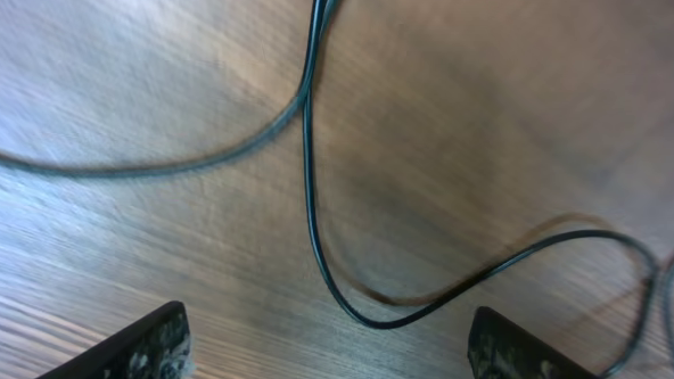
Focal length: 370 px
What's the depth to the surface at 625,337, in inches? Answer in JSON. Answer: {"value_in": 8.3}
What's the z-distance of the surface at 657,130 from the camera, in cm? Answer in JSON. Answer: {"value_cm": 16.3}
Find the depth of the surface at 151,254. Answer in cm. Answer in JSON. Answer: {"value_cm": 15.1}
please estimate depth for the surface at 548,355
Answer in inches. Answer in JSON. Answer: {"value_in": 2.6}
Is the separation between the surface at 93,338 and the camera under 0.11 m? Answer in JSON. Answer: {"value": false}
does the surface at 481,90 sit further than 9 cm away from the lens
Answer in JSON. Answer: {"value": true}
